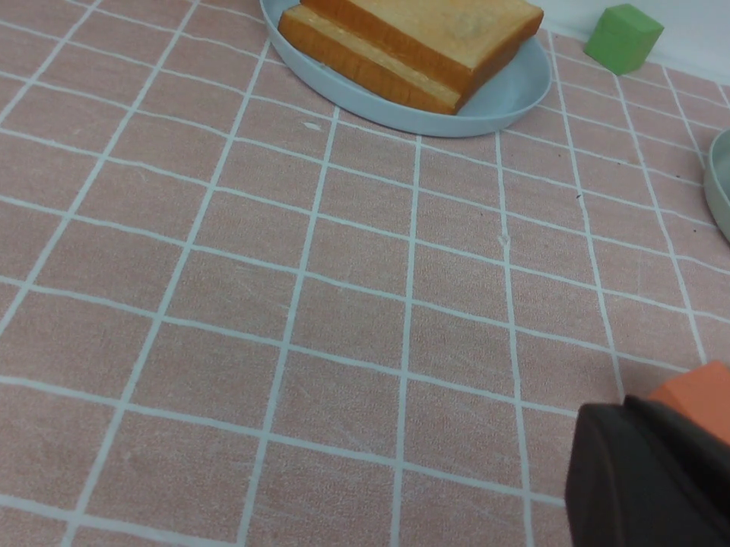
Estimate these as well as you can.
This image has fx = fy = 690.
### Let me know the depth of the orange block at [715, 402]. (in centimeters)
25.6 centimeters

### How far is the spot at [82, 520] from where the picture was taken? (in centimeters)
20.2 centimeters

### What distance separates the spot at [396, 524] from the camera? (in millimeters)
227 millimeters

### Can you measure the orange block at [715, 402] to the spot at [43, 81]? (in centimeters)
32.7 centimeters

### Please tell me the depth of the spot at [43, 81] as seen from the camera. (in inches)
13.1 inches

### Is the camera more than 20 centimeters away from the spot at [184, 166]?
yes

